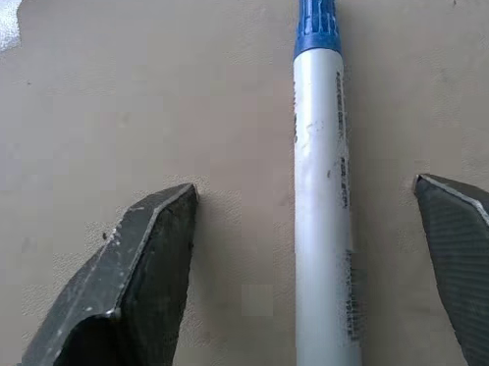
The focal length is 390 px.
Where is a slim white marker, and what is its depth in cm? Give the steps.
Position in the image: (324, 233)
Endpoints: (295, 186), (349, 185)
Size in pixels = √((349 - 295)² + (186 - 185)²) = 54 px
Real size ≈ 1.3 cm
Depth = focal length · real size / size in pixels = 390 · 1.3 / 54 = 9.4 cm
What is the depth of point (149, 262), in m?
0.066
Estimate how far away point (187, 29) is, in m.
0.129
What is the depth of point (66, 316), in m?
0.057
